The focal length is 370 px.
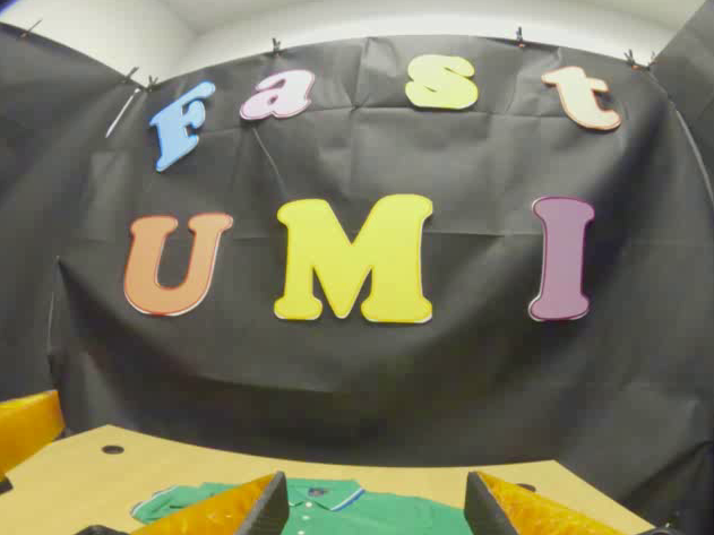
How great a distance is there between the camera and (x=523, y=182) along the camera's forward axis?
754 mm

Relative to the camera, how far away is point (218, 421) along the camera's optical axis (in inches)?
30.49

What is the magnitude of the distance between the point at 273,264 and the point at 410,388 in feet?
1.46

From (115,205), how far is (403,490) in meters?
1.14

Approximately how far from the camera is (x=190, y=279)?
2.759 feet

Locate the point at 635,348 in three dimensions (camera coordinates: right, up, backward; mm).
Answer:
(630, -183, -621)

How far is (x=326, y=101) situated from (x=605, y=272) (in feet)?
2.81

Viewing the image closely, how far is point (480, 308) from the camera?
0.71m

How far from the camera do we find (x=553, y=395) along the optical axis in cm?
66.7

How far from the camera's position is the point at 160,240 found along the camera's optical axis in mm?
881

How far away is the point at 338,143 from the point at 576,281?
0.67m

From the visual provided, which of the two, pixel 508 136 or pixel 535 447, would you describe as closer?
pixel 535 447

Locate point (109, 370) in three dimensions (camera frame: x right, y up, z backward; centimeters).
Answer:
(-71.5, -29.4, -81.2)

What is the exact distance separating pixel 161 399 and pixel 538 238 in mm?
1024

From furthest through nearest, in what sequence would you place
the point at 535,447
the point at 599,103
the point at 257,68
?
the point at 257,68 → the point at 599,103 → the point at 535,447

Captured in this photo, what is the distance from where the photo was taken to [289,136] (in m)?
0.90

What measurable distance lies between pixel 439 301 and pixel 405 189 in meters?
0.30

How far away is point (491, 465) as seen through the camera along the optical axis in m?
0.67

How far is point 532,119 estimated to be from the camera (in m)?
0.79

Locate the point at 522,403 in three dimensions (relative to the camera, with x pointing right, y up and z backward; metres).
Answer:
(0.365, -0.330, -0.683)

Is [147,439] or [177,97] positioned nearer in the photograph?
[147,439]

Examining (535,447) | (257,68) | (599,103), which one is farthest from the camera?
(257,68)
